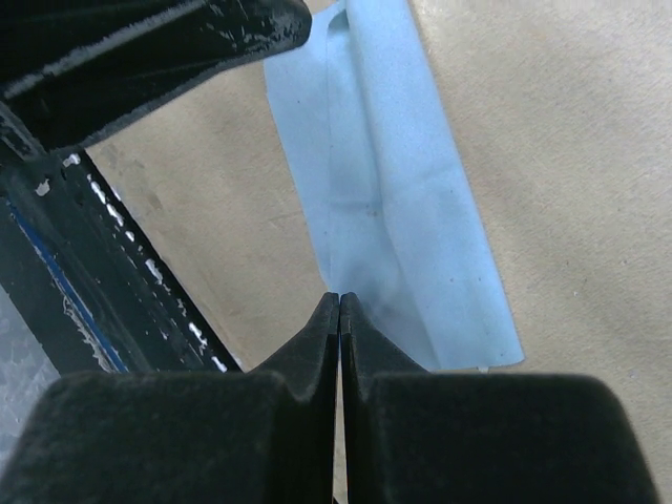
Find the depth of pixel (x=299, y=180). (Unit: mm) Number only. 164
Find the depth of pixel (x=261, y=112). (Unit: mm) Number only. 165
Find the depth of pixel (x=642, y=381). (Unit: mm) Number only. 129
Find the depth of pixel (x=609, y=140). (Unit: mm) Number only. 120
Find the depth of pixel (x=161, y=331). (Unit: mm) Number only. 208
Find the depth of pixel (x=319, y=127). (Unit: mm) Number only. 156
